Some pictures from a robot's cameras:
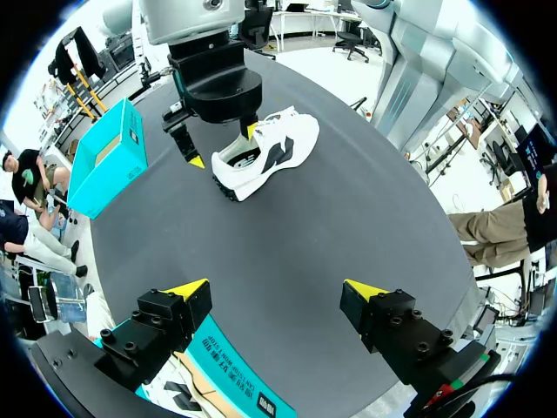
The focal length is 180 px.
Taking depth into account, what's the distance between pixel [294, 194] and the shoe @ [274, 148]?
111 millimeters
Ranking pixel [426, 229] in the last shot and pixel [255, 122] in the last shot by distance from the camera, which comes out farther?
pixel [426, 229] in the last shot
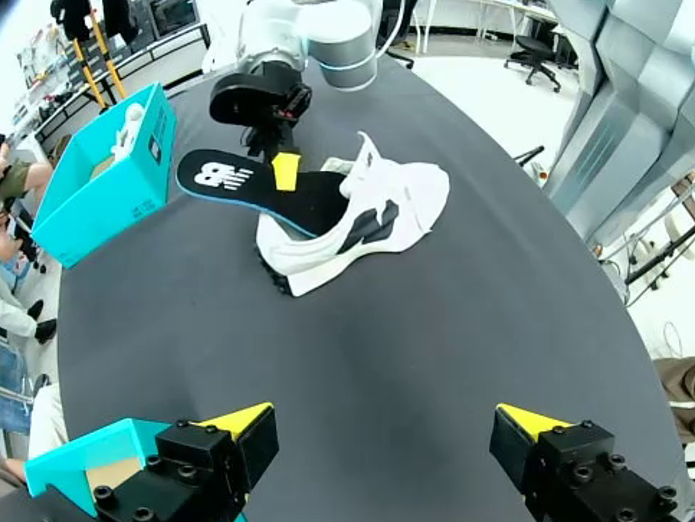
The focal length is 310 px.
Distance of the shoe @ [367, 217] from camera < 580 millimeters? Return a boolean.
true
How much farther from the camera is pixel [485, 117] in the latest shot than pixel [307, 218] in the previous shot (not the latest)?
1451 millimeters
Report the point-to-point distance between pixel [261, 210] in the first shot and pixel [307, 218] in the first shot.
100 millimeters
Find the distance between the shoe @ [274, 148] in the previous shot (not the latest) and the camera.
352 millimeters
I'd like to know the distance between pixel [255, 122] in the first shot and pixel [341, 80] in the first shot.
2281 millimeters
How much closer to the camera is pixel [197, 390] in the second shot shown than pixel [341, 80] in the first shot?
1417 millimeters
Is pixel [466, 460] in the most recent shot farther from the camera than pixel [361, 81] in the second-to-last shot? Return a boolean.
false
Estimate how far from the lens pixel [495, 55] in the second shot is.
2666 millimeters
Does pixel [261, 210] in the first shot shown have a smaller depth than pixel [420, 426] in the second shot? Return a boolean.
false
